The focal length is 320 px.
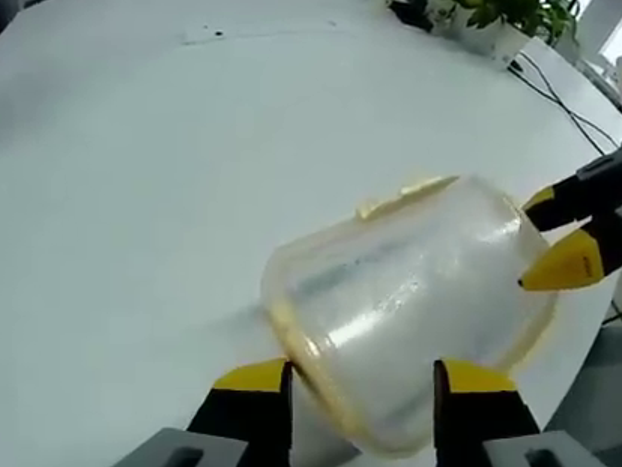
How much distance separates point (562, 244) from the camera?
0.126 m

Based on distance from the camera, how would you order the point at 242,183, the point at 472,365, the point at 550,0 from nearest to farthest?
the point at 472,365
the point at 242,183
the point at 550,0

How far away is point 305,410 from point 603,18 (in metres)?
5.898

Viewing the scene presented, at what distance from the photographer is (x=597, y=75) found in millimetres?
1735

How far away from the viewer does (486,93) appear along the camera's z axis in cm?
45.4

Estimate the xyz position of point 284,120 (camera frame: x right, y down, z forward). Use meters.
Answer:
(-0.028, -0.110, 0.299)

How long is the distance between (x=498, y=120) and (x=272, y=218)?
15.44 inches

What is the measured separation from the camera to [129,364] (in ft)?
0.530

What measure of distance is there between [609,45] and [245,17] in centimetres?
555.8

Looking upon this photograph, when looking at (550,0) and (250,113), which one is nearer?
(250,113)

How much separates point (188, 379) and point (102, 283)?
0.087 m

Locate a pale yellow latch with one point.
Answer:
(407,198)

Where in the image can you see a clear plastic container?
[394, 295]

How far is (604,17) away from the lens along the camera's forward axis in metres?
2.333

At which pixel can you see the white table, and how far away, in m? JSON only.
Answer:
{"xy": [117, 174], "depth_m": 0.230}

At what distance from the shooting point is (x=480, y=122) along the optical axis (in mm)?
387

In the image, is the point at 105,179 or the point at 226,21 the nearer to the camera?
the point at 105,179

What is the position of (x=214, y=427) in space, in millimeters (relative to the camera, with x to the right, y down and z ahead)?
(-27, 50, 69)

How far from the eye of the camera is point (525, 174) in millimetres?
344

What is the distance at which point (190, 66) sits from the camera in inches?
12.78
